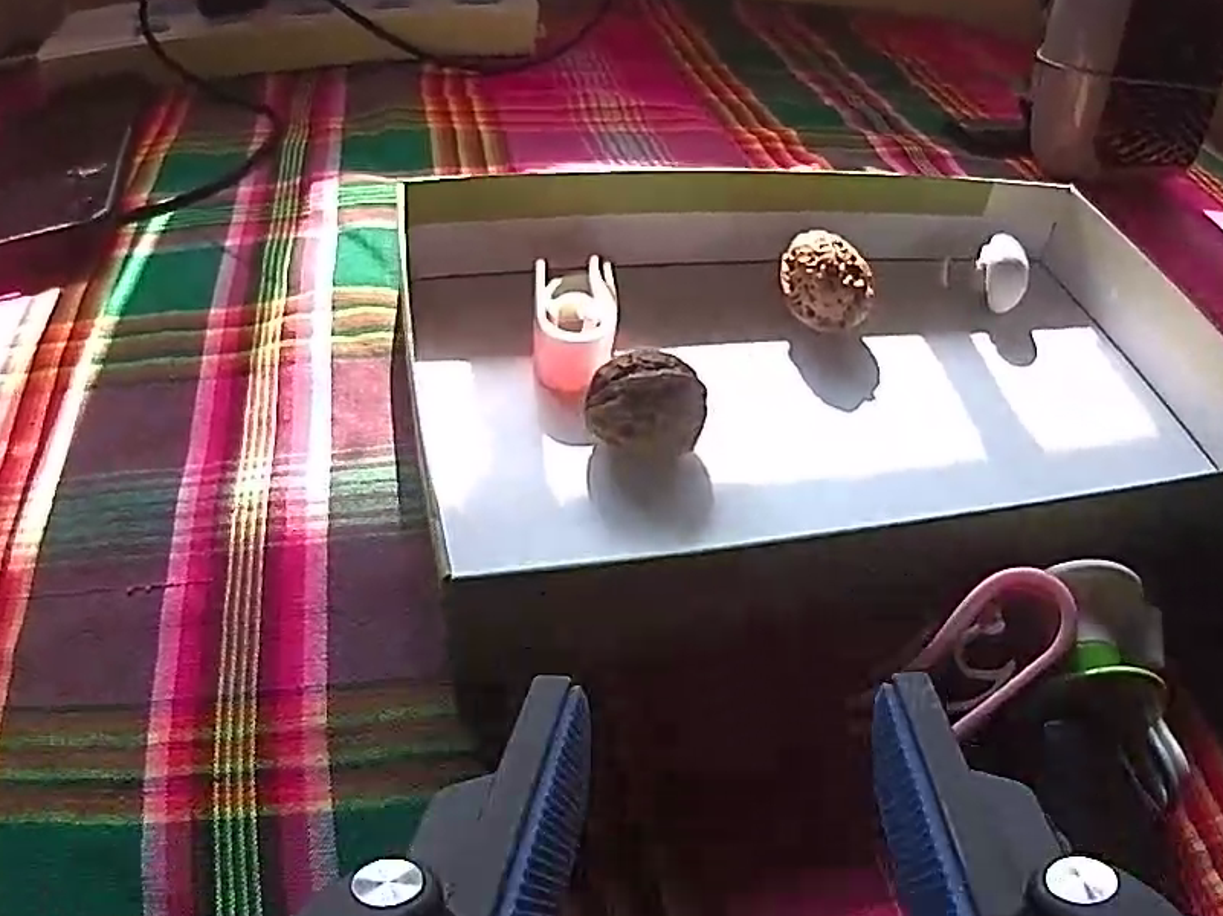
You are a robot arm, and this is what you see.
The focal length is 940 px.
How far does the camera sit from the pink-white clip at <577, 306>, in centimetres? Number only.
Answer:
25.4
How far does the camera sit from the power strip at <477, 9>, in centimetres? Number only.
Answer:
40.7
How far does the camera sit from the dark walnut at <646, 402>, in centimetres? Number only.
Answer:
22.3
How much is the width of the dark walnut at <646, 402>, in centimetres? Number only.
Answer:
2.9
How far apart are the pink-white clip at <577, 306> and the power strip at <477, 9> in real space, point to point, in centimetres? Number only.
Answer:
24.7
